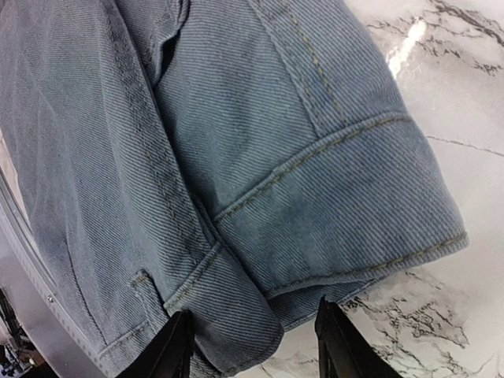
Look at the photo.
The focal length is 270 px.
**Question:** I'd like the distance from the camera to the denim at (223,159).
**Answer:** 10.0 centimetres

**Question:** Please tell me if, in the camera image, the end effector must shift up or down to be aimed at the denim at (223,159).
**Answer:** up

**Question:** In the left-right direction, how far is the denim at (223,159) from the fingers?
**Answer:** 0.9 centimetres to the left

